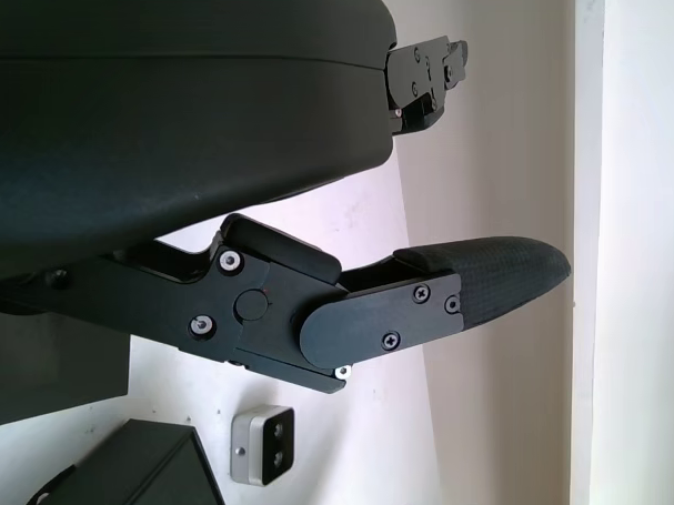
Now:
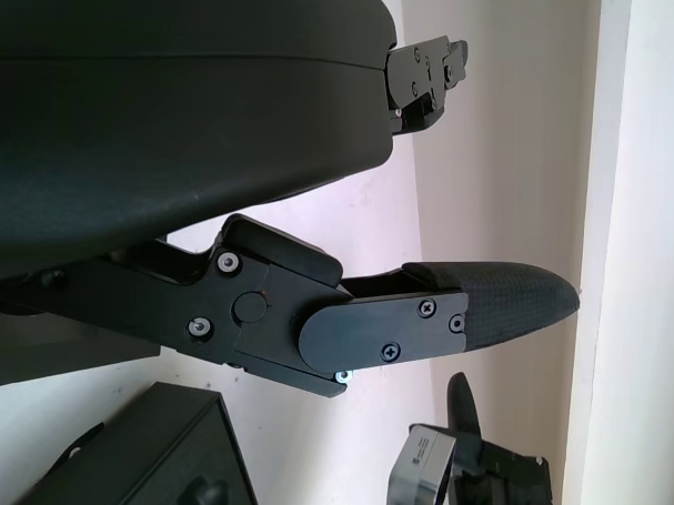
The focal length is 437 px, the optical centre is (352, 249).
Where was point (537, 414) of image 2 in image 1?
[539, 430]
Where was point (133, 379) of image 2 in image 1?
[107, 417]
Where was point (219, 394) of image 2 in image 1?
[194, 429]
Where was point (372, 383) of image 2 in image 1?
[366, 406]
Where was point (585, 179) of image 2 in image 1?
[571, 191]
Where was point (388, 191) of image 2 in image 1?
[375, 212]
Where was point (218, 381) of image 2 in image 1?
[198, 414]
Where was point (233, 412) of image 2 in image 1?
[217, 444]
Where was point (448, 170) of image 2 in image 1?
[435, 188]
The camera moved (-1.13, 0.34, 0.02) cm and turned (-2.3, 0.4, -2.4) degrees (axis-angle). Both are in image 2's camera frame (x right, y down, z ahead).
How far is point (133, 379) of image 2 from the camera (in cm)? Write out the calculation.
In image 1: (107, 417)
Lens distortion: small
Corrected for the turn = (107, 417) rotated by (2.3, -0.4, 2.4) degrees = (100, 387)
Shift in x = 100 - 133 = -33 px
Pixels from centre = 100 - 352 = -252 px
Depth = (focal length * move right - pixels from centre * move ahead) / shift = (437 * (-1.13) - (-252) * 0.02) / (-33) = (-493.81 - (-5.04)) / (-33) = -488.77 / (-33) = 14.8 cm
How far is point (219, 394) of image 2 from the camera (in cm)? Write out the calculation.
In image 1: (194, 429)
Lens distortion: small
Corrected for the turn = (194, 429) rotated by (2.3, -0.4, 2.4) degrees = (186, 403)
Shift in x = 186 - 219 = -33 px
Pixels from centre = 186 - 352 = -166 px
Depth = (focal length * move right - pixels from centre * move ahead) / shift = (437 * (-1.13) - (-166) * 0.02) / (-33) = (-493.81 - (-3.32)) / (-33) = -490.49 / (-33) = 14.9 cm
